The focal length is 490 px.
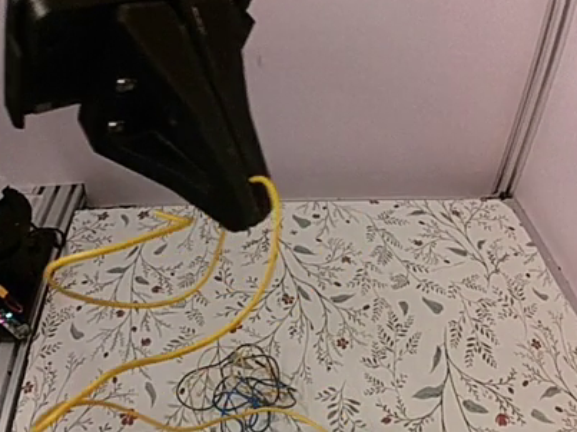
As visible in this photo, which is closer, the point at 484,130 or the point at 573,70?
the point at 573,70

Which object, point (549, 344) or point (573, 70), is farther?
point (573, 70)

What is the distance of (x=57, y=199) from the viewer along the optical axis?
2.402 feet

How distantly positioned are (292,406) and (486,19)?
0.59 metres

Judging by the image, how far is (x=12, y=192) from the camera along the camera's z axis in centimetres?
49.9

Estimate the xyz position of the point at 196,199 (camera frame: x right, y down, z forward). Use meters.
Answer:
(-0.031, -0.006, 0.162)

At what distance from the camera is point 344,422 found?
18.22 inches

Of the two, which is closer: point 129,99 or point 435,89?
point 129,99

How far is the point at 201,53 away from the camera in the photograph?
151 millimetres

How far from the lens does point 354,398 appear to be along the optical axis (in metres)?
0.48

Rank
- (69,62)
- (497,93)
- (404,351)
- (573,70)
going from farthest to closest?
(497,93) > (573,70) > (404,351) > (69,62)

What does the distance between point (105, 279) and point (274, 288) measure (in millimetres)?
221

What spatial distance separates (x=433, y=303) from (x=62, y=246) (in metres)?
0.52

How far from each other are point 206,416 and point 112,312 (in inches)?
7.38

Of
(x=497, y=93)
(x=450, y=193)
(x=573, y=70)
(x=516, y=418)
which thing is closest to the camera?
(x=516, y=418)

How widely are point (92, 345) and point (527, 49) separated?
0.74 metres

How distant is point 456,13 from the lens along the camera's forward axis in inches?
24.87

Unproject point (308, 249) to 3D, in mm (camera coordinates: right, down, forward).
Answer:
(27, 46, 660)

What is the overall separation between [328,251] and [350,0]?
0.34 metres

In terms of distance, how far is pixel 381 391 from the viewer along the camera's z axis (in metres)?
0.49

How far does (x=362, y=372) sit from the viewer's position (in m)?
0.51

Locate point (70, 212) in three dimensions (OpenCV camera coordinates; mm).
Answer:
(-337, -9, 707)

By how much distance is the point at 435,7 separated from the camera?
627 mm
